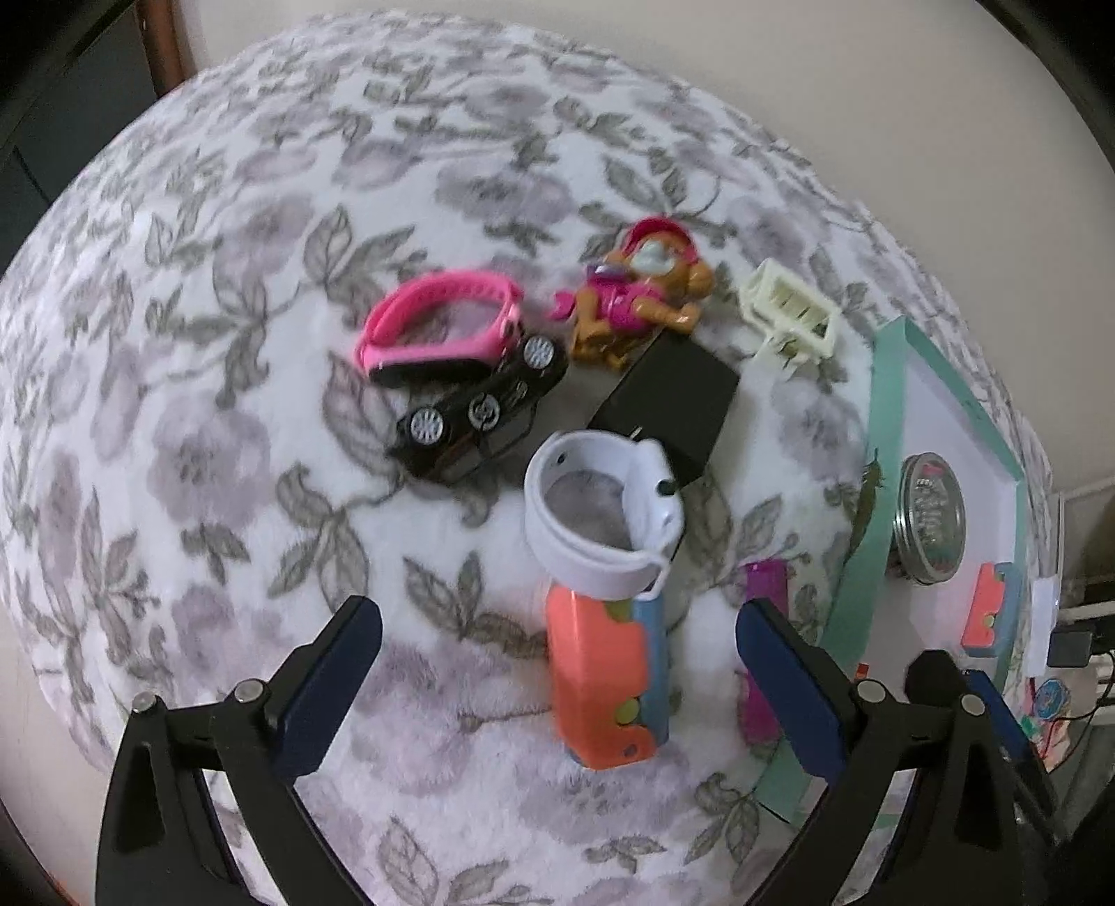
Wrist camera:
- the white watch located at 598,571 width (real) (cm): 5
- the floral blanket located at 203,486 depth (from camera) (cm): 13
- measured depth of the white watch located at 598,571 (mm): 117
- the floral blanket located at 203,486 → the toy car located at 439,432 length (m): 0.11
